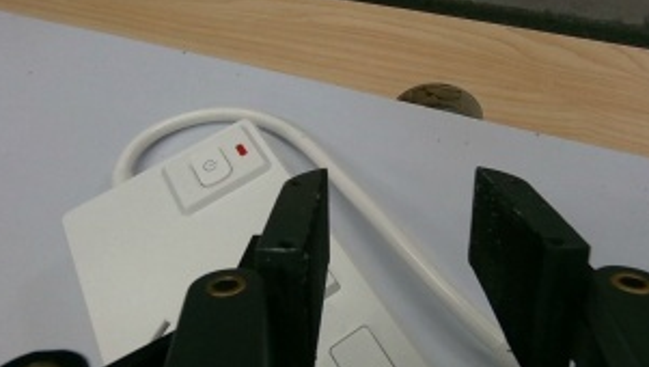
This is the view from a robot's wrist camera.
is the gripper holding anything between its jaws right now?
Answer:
no, nothing gripped
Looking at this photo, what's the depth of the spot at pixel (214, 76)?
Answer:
Roughly 10.4in from the viewpoint.
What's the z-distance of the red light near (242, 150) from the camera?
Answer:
I'd estimate 7.6in.
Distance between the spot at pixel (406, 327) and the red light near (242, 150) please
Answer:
Just about 3.7in.
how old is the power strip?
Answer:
Can't tell its age from a photo.
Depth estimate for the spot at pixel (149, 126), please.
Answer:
I'd estimate 9.8in.
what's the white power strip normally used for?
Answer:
powering several devices from one outlet
